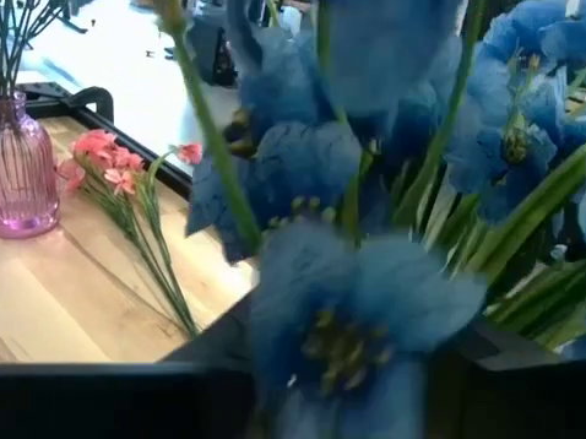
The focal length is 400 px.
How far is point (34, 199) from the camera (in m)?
0.365
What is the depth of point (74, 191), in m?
0.432
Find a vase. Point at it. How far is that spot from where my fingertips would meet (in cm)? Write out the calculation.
Where the fingertips would meet: at (346, 282), depth ~ 10.9 cm
Vase: at (9, 140), depth ~ 33.1 cm
Ahead = object depth - fingertip depth = 33.1 - 10.9 = 22.2 cm
Right of the fingertips ~ -26.2 cm
Down from the fingertips ~ -8.1 cm
Straight-line distance = sqrt(ahead**2 + right**2 + down**2) = sqrt(22.2**2 + (-26.2)**2 + (-8.1)**2) = 35.3 cm
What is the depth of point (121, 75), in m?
3.142
